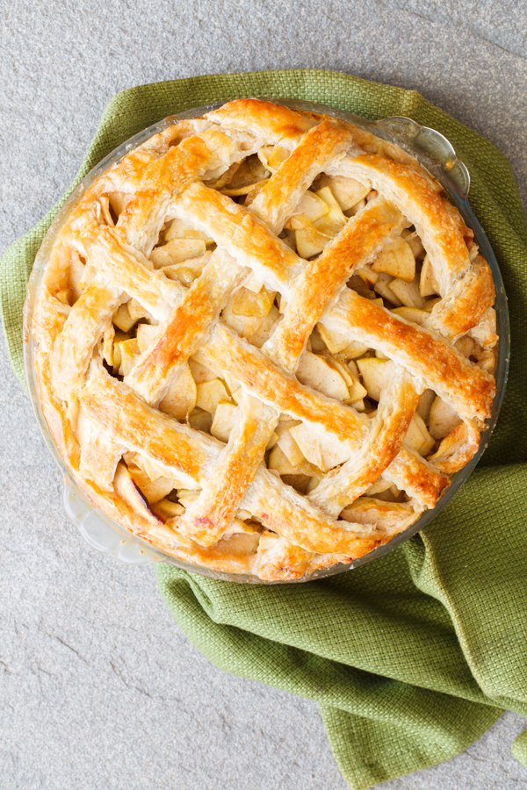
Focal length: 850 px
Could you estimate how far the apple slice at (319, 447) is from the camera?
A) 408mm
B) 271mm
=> A
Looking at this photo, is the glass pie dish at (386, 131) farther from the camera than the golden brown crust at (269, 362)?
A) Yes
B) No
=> A
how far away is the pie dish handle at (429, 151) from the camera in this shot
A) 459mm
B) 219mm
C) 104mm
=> A
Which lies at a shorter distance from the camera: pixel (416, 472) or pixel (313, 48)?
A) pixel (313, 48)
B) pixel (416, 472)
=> B
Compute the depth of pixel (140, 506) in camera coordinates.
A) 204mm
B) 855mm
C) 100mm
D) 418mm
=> D
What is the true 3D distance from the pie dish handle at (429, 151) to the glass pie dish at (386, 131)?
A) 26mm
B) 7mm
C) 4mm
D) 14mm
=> A
